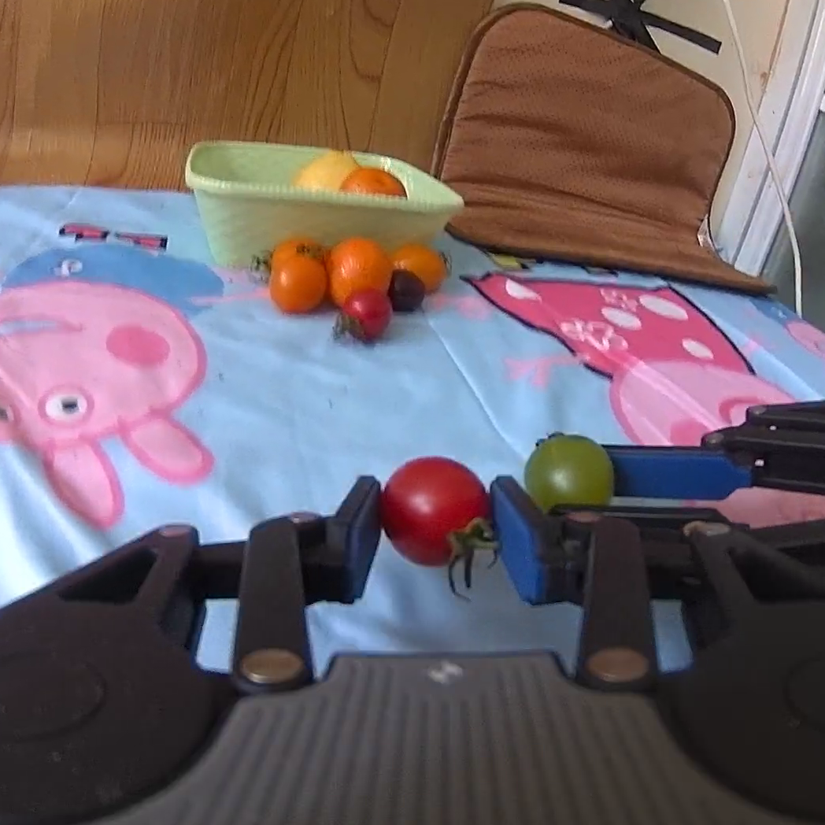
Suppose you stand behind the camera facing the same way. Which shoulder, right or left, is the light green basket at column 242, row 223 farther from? Right.
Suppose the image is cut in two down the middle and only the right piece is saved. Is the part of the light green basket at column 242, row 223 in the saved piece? No.
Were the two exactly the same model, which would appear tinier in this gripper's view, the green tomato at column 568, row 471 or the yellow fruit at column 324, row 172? The yellow fruit.
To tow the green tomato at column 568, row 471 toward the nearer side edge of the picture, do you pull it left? No.
